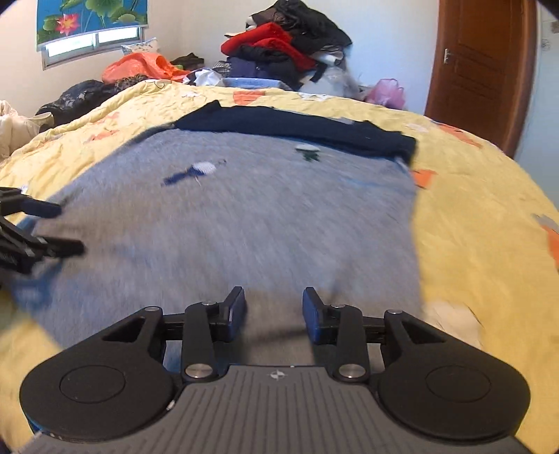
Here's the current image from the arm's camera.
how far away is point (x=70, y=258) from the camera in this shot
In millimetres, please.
About 182 mm.
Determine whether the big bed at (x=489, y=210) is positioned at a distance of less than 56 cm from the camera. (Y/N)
Y.
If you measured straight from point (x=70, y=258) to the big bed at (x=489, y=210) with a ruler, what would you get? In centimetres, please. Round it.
About 48 cm.
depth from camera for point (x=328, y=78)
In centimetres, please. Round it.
About 164 cm.
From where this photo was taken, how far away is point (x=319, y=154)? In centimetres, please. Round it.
About 34 cm.
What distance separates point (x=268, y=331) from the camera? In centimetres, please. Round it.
About 15 cm.
